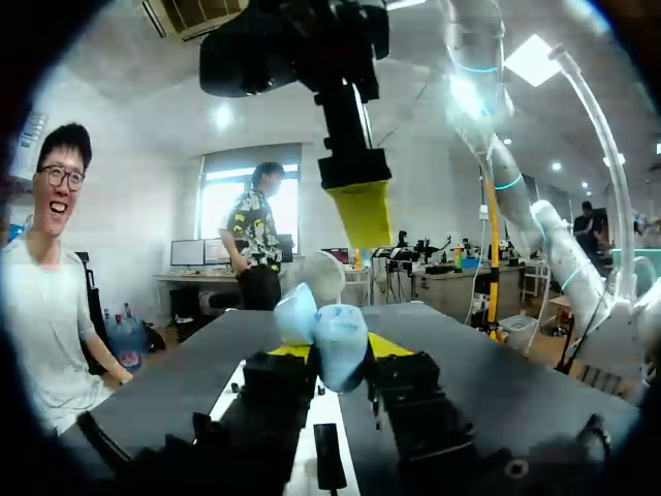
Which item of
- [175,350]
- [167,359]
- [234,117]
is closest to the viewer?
[167,359]

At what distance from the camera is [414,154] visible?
9.263ft

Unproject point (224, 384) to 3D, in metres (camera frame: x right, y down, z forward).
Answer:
(-0.173, 0.198, 0.247)

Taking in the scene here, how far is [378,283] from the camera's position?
256.1 centimetres

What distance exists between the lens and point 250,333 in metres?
0.48

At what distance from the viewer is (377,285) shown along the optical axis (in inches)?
100.80

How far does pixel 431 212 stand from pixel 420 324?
264.9 cm

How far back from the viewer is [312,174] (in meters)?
2.84

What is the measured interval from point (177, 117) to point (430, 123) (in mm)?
3226

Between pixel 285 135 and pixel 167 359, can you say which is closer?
pixel 167 359

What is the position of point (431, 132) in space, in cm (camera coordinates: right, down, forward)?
(130.5, -171.7, 257.9)

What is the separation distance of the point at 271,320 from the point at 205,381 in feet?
1.12

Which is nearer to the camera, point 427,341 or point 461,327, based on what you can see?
point 427,341

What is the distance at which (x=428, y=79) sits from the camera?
1569mm

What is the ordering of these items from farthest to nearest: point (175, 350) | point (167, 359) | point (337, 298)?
point (337, 298) → point (175, 350) → point (167, 359)

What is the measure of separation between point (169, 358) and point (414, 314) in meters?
0.63

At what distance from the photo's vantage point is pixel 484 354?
0.968 ft

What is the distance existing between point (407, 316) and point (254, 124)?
2726 millimetres

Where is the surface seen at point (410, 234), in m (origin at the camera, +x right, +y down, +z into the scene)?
(0.945, -0.249, 2.809)

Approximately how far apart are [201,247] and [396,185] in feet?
8.74

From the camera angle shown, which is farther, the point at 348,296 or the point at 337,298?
the point at 348,296

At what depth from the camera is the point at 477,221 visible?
2.80 meters

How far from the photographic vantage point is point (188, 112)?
1.64 m
